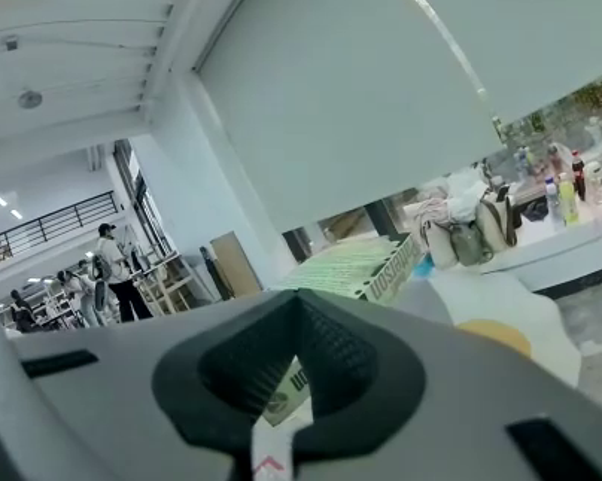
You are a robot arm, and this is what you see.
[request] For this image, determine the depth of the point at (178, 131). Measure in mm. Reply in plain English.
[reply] The distance from the camera to the point at (178, 131) is 1960mm.
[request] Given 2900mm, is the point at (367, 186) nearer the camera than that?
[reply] yes
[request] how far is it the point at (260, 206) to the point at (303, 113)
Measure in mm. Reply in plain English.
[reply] The Euclidean distance from the point at (260, 206) to the point at (303, 113) measures 932mm.
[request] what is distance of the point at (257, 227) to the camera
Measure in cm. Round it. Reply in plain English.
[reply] Measured from the camera, the point at (257, 227) is 193cm away.
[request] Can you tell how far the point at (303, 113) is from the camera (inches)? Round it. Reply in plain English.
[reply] The z-distance from the camera to the point at (303, 113) is 51in.
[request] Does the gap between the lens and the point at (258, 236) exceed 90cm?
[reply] yes
